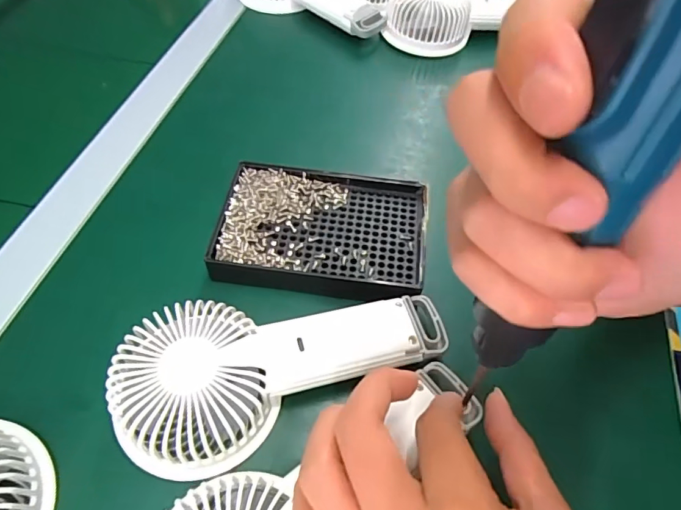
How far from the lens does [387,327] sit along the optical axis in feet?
0.849

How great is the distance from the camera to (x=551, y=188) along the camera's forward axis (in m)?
0.111

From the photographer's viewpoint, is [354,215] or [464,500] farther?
[354,215]

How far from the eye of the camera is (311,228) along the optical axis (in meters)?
0.311

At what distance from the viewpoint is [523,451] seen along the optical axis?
0.199m

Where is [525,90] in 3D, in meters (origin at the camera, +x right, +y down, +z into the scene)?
(0.042, -0.037, 0.103)

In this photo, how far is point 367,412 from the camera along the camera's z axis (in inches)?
7.10

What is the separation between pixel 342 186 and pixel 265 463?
0.188 metres

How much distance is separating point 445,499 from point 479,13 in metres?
0.447

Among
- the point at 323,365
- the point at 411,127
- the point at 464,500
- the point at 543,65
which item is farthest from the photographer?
the point at 411,127

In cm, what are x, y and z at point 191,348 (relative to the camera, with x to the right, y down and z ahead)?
(-7.5, 4.7, 23.0)

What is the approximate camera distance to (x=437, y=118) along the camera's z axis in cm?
39.9

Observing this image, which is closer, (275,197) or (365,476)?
(365,476)

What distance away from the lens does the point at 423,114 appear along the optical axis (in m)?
0.403

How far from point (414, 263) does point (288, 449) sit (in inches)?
5.36

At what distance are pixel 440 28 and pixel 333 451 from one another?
398 millimetres

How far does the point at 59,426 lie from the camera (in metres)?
0.247

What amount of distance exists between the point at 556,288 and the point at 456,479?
0.078m

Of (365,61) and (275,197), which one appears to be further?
(365,61)

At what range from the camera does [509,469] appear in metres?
0.196

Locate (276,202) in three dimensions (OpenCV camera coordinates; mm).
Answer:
(-45, -36, 318)

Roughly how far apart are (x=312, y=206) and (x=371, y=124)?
116 mm

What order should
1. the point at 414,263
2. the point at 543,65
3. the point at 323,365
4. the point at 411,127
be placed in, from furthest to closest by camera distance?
the point at 411,127, the point at 414,263, the point at 323,365, the point at 543,65
